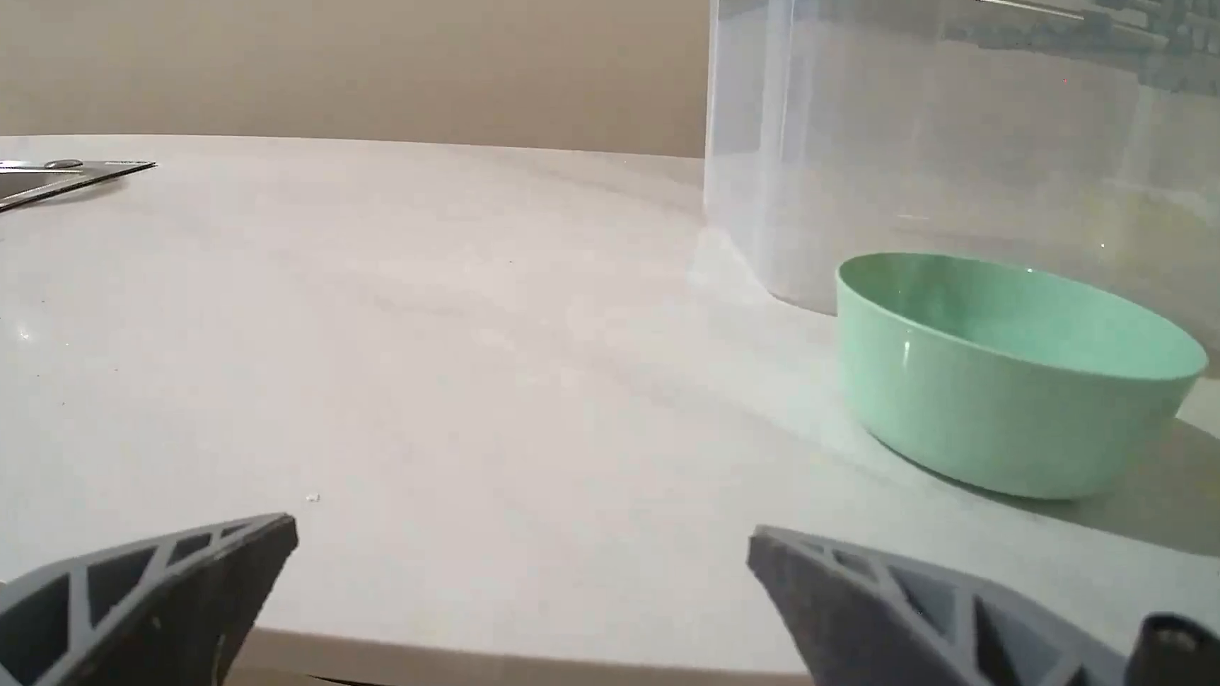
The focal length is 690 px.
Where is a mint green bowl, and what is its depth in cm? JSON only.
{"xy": [1013, 380], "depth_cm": 16.5}
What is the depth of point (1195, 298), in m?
0.308
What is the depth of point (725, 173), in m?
0.436
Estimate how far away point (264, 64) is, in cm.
112.5
